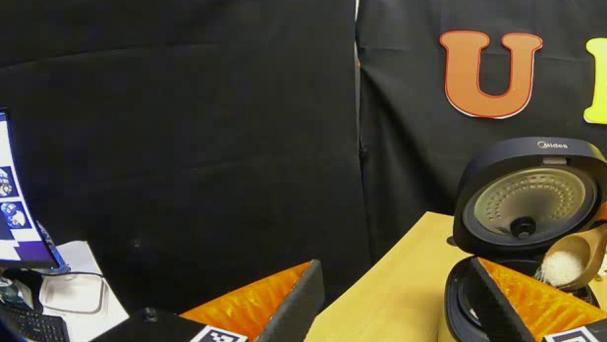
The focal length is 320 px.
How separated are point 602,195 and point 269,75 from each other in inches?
31.79

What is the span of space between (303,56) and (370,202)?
629 millimetres

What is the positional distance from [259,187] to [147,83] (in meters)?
0.439

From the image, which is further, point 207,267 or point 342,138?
point 342,138

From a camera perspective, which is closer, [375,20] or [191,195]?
[191,195]

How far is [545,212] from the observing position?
341mm

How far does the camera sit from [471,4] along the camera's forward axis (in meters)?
0.719

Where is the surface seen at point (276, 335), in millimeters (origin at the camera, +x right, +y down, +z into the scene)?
(-15, 65, 96)

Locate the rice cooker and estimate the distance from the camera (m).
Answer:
[465,340], 0.285 m

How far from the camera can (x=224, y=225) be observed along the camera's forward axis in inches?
33.74

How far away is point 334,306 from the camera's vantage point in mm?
554

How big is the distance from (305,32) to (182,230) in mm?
709

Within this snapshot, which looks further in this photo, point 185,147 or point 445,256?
point 185,147

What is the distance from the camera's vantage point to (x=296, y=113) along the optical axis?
0.902m

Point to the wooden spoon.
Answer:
[579, 254]

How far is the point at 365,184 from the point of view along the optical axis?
1.120 m

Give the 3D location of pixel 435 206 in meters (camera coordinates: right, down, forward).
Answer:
(0.434, 0.146, 0.979)

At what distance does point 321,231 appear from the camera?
1.061 m

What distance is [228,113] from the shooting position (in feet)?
2.590
